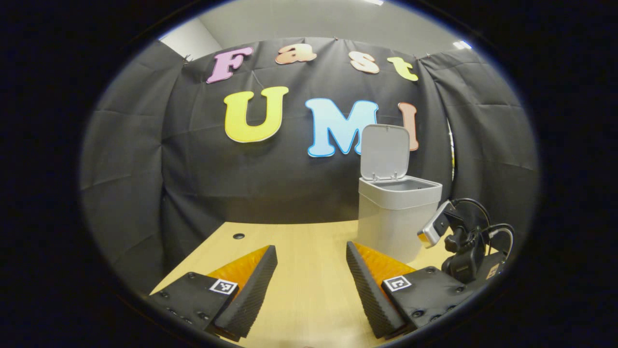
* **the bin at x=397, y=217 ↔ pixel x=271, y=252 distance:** 333 mm
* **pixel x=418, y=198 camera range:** 318 mm
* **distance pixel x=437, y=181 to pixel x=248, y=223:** 1260 mm
